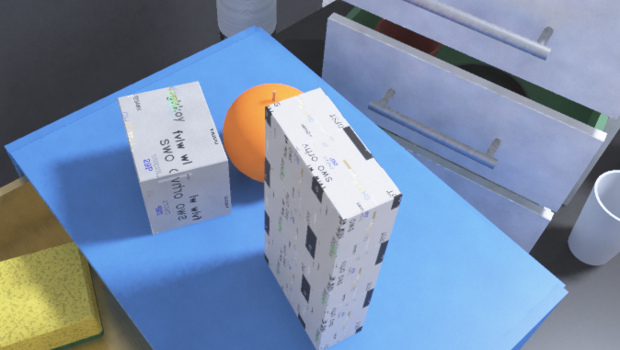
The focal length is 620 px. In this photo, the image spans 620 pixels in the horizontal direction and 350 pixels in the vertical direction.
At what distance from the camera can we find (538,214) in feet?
2.231

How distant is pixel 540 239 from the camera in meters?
0.821

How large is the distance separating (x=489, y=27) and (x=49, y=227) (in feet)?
1.406

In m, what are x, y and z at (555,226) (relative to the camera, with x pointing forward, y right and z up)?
(0.835, 0.330, -0.069)

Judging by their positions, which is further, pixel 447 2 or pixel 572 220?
pixel 572 220

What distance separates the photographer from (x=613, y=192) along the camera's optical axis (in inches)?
30.63

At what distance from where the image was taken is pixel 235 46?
61.3 centimetres

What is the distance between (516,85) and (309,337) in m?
0.441

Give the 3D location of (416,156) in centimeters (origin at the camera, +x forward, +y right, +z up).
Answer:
(72.5, 12.4, 2.1)

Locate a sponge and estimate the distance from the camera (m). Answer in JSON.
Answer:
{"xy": [12, 312], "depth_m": 0.481}

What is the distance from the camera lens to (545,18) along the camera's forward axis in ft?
1.726

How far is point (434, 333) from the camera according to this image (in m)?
0.442

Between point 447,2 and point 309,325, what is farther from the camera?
point 447,2

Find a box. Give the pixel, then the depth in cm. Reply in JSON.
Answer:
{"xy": [324, 215], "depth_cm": 31.7}

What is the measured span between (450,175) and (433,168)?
0.068 ft

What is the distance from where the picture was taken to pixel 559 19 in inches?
20.46

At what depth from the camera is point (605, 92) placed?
542 mm

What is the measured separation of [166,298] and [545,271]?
0.285 m

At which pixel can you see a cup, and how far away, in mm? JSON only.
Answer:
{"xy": [607, 230], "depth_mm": 732}

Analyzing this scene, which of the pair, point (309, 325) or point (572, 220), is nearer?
point (309, 325)
